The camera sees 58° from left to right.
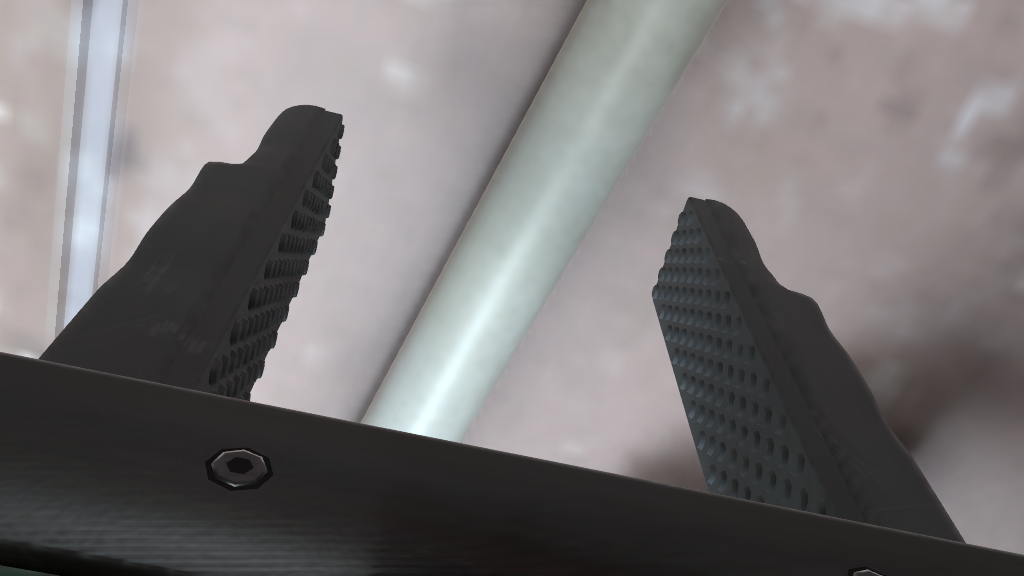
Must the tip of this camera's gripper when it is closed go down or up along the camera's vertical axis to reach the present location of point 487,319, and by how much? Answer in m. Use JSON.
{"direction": "down", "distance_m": 0.025}

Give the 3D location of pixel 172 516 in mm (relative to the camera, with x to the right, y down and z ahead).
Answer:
(-23, 15, 62)

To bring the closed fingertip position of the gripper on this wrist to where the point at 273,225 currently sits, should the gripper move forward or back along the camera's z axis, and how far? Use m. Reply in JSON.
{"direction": "back", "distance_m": 0.057}

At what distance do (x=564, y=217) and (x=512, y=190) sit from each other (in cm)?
1.6

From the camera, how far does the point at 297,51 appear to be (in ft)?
0.865

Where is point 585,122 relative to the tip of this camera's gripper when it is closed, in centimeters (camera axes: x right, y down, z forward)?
(2.0, -2.7, 5.5)

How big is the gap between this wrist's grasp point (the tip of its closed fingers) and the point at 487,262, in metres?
0.076

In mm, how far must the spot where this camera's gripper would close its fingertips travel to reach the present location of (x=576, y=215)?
71

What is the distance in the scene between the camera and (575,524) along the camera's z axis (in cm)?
7.1

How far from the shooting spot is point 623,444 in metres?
0.329

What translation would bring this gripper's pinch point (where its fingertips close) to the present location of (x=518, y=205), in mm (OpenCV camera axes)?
(3, -7, 68)

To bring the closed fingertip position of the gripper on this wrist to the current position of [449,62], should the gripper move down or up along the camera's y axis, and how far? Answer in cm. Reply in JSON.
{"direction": "up", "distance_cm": 4.9}

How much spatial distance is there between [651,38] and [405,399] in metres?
0.129

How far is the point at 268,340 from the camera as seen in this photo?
136mm

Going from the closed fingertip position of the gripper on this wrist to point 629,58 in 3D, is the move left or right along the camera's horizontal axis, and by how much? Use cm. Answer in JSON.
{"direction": "right", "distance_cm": 3.1}

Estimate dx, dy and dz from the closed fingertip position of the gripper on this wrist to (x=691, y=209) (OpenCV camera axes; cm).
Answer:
(3.6, 0.0, -0.6)

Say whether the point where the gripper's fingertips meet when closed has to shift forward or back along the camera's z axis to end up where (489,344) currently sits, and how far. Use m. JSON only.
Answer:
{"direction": "forward", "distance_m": 0.086}

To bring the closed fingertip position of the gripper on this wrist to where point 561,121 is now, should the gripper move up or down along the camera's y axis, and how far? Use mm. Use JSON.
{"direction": "up", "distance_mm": 28}

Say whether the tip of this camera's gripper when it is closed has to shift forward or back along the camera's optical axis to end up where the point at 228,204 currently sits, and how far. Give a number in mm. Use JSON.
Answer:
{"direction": "back", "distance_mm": 57}
